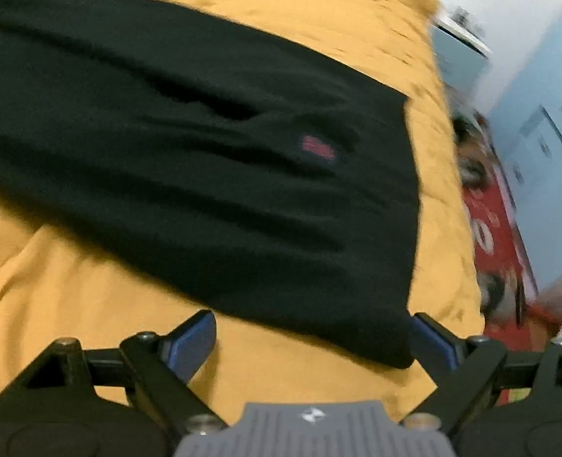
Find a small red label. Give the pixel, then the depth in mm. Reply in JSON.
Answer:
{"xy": [318, 147], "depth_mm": 285}

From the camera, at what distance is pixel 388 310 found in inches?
7.34

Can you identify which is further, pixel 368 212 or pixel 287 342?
pixel 368 212

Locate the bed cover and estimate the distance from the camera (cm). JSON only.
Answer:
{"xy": [46, 291], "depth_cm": 14.9}

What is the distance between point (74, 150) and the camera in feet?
0.63

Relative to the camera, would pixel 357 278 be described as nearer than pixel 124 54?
Yes

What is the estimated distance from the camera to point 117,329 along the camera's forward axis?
15.2cm

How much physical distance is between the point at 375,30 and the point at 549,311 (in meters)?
1.16

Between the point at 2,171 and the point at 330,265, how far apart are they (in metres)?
0.20

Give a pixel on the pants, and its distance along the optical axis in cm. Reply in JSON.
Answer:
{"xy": [195, 143], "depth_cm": 24.1}

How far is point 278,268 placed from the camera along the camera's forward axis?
195 mm

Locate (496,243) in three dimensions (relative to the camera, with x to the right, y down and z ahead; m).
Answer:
(0.806, 0.056, 1.224)

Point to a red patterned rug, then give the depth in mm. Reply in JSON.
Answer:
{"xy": [496, 233], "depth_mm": 1264}

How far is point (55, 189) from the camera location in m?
0.17

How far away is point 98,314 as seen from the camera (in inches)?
6.04

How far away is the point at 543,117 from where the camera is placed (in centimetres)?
127.8

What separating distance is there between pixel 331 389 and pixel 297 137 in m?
0.19

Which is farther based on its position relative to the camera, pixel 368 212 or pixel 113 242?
pixel 368 212

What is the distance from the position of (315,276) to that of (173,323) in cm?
8.0

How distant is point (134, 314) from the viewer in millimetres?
161

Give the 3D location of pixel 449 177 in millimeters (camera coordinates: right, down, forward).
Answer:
(198, -60, 403)
